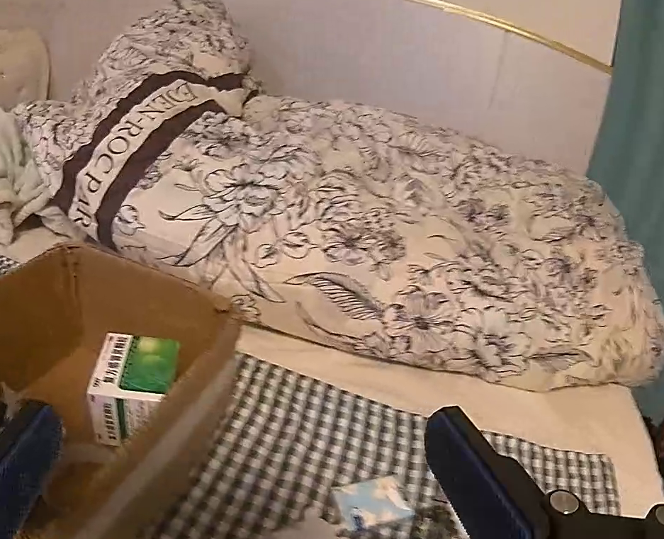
<question>Point column 516, row 314 or point column 222, row 95: which one is nearer the camera?</question>
<answer>Point column 516, row 314</answer>
<question>Point column 385, row 502 or point column 498, row 185: which one is nearer the camera?</question>
<answer>Point column 385, row 502</answer>
<question>Point column 140, row 488 or point column 460, row 338: which one is nearer the camera?</question>
<answer>Point column 140, row 488</answer>
<question>Give the depth of point column 417, row 214 relative to the camera. [centimeters]</question>
<answer>68.0 cm</answer>
<question>Can you measure point column 460, row 338 to point column 385, row 502? [centimeters]</question>
<answer>25.8 cm</answer>
<question>Tell me the distance between point column 498, row 185 and point column 417, row 214. [centimeters]</question>
<answer>21.2 cm</answer>
<question>So how far is point column 222, row 95 from point column 140, row 488? [centimeters]</question>
<answer>72.0 cm</answer>
